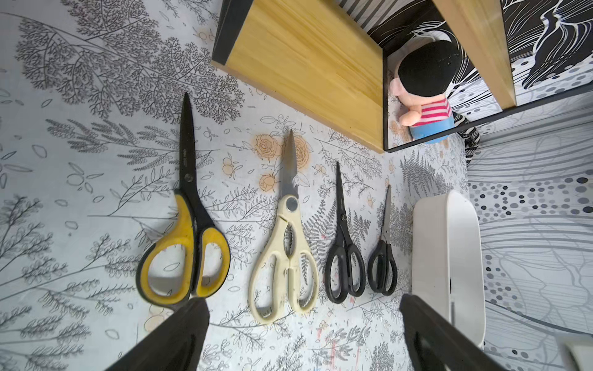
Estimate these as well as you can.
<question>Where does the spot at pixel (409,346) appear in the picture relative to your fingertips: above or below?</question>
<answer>Below</answer>
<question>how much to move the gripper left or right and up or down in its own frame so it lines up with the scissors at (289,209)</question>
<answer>Left: 0.011 m, down: 0.037 m</answer>
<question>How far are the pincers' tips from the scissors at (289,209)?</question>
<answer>Approx. 0.139 m</answer>
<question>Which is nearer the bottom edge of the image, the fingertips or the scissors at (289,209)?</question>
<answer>The fingertips</answer>
